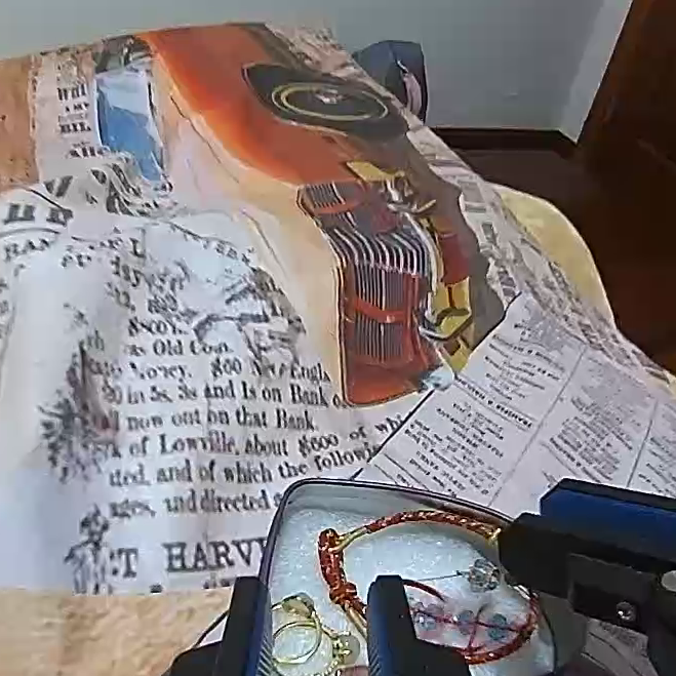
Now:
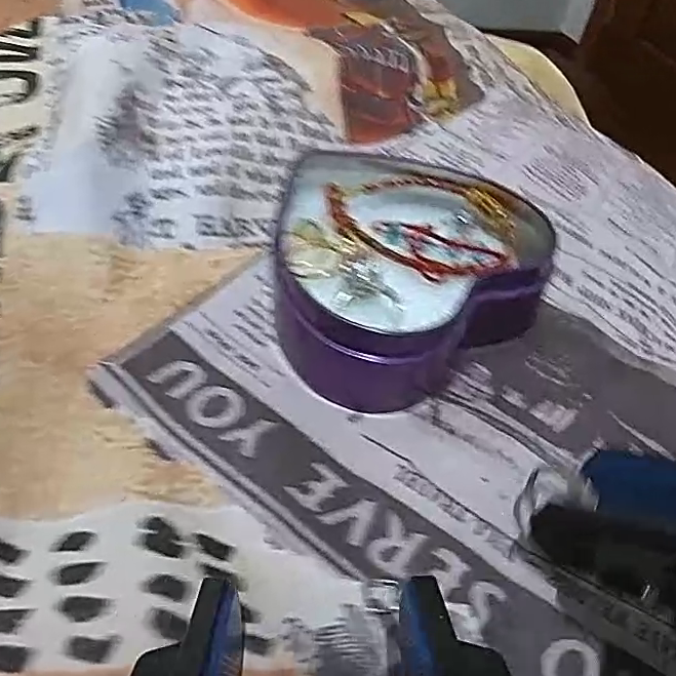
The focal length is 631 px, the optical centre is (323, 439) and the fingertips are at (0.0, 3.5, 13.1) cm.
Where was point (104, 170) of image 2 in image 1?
[50, 497]
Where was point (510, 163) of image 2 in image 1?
[535, 437]
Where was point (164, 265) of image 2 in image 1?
[126, 620]
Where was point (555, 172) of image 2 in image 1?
[585, 443]
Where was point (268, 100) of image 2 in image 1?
[252, 353]
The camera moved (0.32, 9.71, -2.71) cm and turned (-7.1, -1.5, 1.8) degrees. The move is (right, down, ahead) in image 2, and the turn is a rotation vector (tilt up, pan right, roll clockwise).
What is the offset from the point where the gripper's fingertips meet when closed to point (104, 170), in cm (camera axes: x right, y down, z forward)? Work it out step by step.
In image 1: (50, 497)
Lens distortion: too large to triangulate
Depth by eye ≈ 21.2 cm
Right of the camera ≈ -8.3 cm
Down from the camera ≈ -10.1 cm
From the fingertips = (right, down, depth) - fingertips = (-8.3, -10.1, 21.2) - (0.0, 3.5, 13.1) = (-8.3, -13.6, 8.1) cm
Between the fingers? no
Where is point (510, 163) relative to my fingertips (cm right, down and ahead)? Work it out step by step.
In image 1: (535, 437)
Lens distortion: too large to triangulate
Depth by eye ≈ 27.5 cm
Right of the camera ≈ 9.0 cm
Down from the camera ≈ -13.4 cm
From the fingertips = (right, down, depth) - fingertips = (9.0, -13.4, 27.5) - (0.0, 3.5, 13.1) = (9.0, -16.9, 14.4) cm
Between the fingers? no
